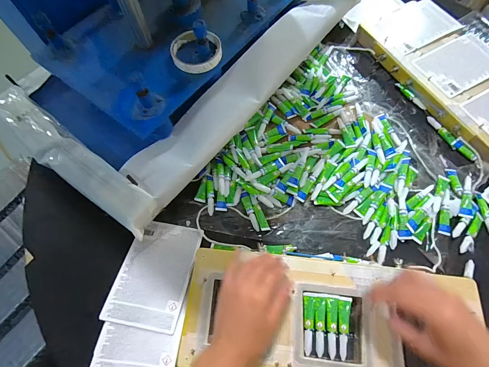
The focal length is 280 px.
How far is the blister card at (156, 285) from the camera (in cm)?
44.9
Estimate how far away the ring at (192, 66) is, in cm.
47.0
